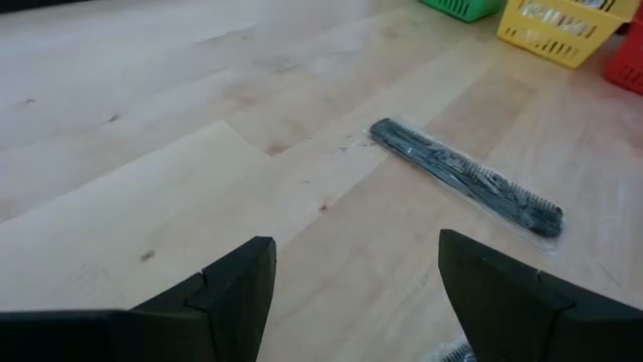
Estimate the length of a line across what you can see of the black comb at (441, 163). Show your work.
Actual size ≈ 12.5 cm
Edge pixels: (372, 126), (561, 228)
Size in pixels = √((561 - 372)² + (228 - 126)²) = 215 px
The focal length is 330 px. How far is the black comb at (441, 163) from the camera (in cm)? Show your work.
Distance = focal length · actual size / size in pixels = 330 · 12.5 / 215 = 19.2 cm
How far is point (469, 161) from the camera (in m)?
0.21
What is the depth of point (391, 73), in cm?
27.8
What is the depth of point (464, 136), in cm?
23.1
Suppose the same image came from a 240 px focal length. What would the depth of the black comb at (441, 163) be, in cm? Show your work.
Distance = focal length · actual size / size in pixels = 240 · 12.5 / 215 = 14.0 cm
